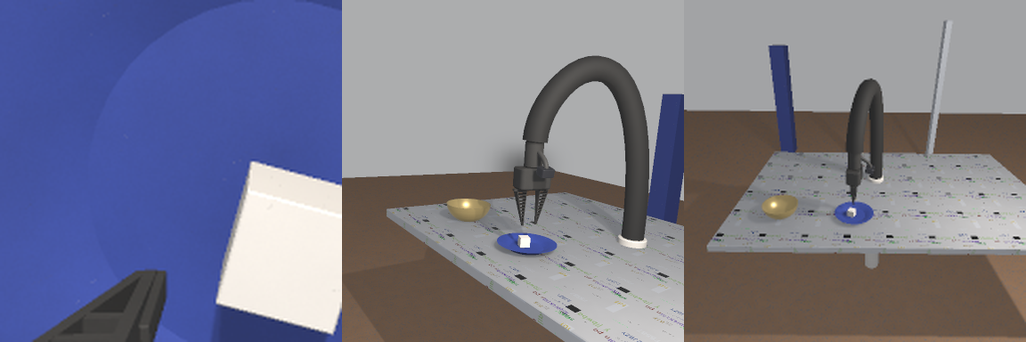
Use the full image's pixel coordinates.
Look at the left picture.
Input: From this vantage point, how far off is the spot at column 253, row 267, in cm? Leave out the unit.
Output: 19.9
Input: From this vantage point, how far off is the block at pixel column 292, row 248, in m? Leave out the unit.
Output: 0.197
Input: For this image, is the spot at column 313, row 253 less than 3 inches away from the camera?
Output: nope
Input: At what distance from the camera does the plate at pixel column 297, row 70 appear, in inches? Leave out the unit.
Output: 8.5
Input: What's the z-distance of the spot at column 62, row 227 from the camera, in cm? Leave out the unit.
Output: 23.0
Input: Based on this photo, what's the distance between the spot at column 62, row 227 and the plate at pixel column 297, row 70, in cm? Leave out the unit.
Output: 7.4
